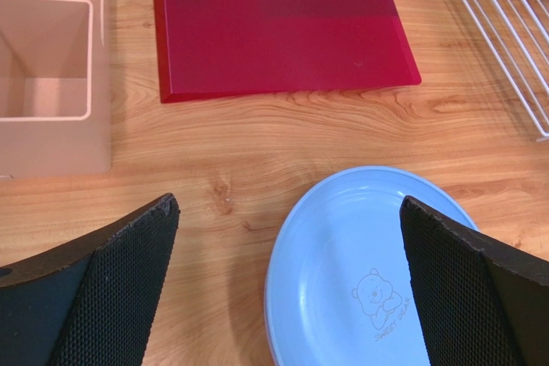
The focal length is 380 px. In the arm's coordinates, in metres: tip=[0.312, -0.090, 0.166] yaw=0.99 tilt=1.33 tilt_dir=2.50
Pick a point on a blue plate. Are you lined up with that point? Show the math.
Blue plate: at (350, 251)
Spot straight below the gripper: (235, 269)
Gap right in the picture ≈ 0.083 m
Gap up in the picture ≈ 0.014 m
Picture right, in the arm's axes = (cos(yaw), sin(yaw)) = (cos(0.99), sin(0.99)) = (0.549, 0.836)
Picture up, in the arm's axes = (-sin(yaw), cos(yaw)) = (-0.836, 0.549)
Move = gap right × picture right + gap up × picture up = 0.083 × (0.549, 0.836) + 0.014 × (-0.836, 0.549) = (0.034, 0.077) m
Goal = tip + move = (0.312, -0.090) + (0.034, 0.077) = (0.346, -0.013) m
Length of the move = √(0.034² + 0.077²) = 0.084 m
Lined up (within 0.02 m)? 0.084 ≥ 0.02, so no
